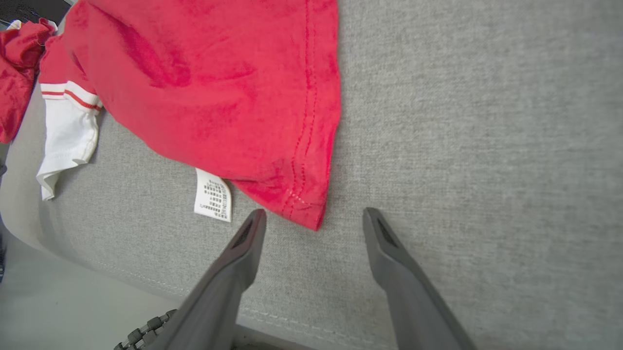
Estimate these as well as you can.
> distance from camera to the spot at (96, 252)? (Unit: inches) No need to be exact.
7 in
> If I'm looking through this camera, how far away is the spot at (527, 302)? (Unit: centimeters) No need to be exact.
8 cm
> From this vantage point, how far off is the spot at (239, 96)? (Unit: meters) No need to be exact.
0.12 m
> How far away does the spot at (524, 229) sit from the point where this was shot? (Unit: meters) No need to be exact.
0.08 m
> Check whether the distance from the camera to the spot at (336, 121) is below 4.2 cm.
no
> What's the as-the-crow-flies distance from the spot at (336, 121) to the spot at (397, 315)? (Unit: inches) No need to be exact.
3 in
